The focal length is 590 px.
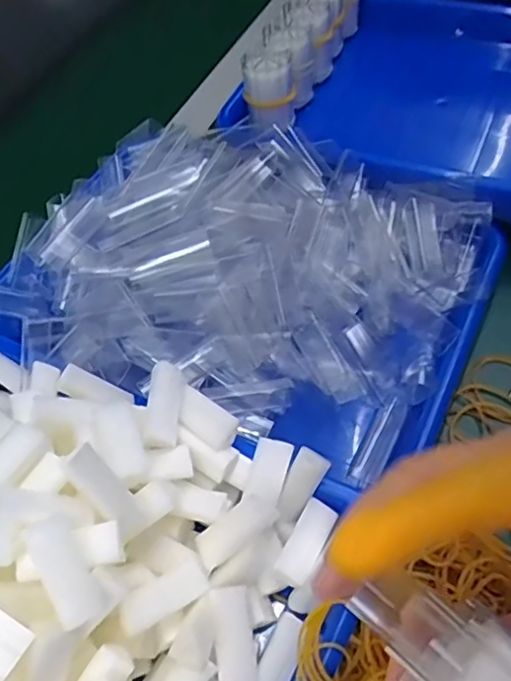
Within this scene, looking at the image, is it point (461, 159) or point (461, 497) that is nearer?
point (461, 497)

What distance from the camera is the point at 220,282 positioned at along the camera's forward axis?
1.211 feet

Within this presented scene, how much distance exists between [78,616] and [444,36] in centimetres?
61.6

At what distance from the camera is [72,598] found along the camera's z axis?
238 mm

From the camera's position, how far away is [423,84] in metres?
0.661

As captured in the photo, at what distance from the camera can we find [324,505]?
320 millimetres

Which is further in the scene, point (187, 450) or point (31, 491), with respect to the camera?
point (187, 450)

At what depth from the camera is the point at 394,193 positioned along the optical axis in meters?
0.447

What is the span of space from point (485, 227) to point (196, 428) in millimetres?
263

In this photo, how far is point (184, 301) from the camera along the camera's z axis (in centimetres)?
37.7

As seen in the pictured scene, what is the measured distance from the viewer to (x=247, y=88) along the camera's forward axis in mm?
495

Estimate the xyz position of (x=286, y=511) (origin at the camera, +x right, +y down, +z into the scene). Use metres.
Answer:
(0.017, 0.097, 0.331)

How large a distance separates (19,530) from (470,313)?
302 mm

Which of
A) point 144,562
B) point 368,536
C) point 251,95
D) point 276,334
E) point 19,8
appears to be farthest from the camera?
point 19,8

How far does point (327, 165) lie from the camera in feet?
1.458

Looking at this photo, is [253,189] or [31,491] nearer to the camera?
[31,491]

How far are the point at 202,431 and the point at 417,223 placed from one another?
203mm

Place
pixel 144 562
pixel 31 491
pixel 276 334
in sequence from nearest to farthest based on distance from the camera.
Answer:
pixel 31 491, pixel 144 562, pixel 276 334

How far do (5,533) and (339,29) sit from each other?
1.794 ft

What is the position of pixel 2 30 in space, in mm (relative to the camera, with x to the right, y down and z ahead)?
(-852, -1043, 2002)

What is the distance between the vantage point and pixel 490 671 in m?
0.181

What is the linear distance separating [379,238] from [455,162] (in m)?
0.183

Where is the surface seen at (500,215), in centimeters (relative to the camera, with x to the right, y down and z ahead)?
(18.2, -9.2, 45.0)
